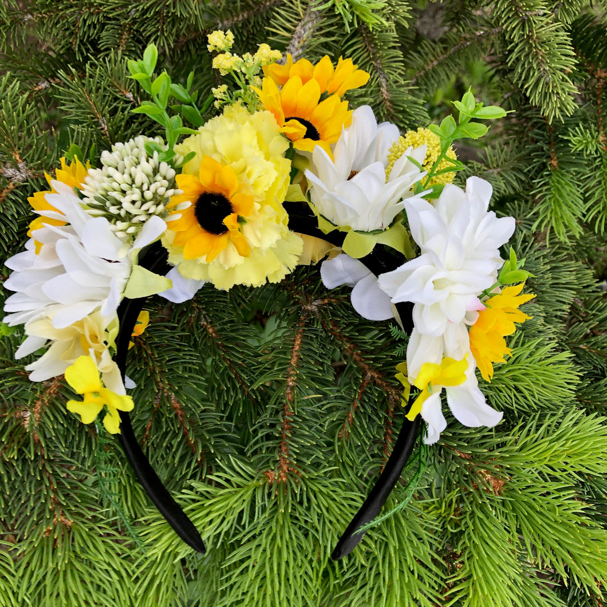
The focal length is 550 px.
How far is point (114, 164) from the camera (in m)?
0.251
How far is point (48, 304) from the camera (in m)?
0.254
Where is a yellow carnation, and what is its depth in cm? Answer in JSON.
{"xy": [250, 180], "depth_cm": 24.2}
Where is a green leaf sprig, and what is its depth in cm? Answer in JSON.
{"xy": [162, 101], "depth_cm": 23.7}
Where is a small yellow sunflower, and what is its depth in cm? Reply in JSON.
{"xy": [212, 212], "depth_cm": 25.0}
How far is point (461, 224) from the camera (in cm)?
24.8
